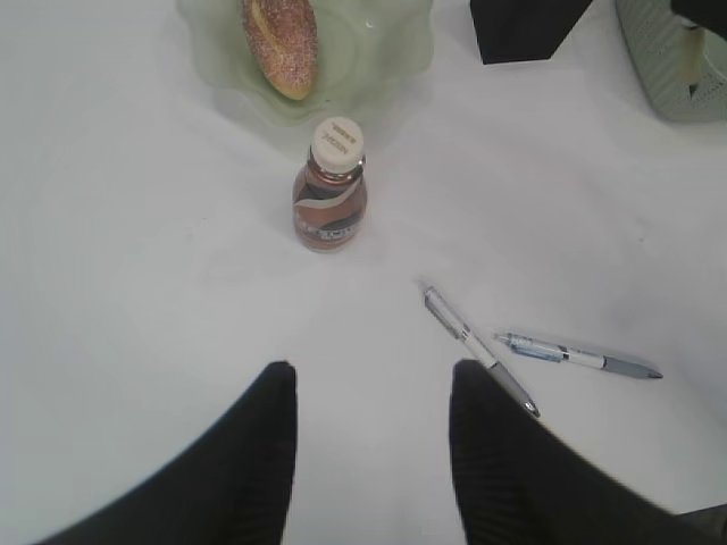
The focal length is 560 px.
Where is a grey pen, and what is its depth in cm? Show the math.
Pixel: (435, 301)
Edges: (423, 290), (539, 415)
Span in the image = √((539 - 423)² + (415 - 290)²) = 171 px
Physical span ≈ 14.0 cm
Distance = focal length · physical span / span in the image = 560 · 14.0 / 171 = 45.8 cm
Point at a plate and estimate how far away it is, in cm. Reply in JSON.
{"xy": [377, 42], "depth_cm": 53.8}
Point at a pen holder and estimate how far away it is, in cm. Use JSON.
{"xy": [652, 28], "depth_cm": 52.2}
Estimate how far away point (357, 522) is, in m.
0.433
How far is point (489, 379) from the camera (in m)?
0.108
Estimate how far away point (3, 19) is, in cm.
50.4
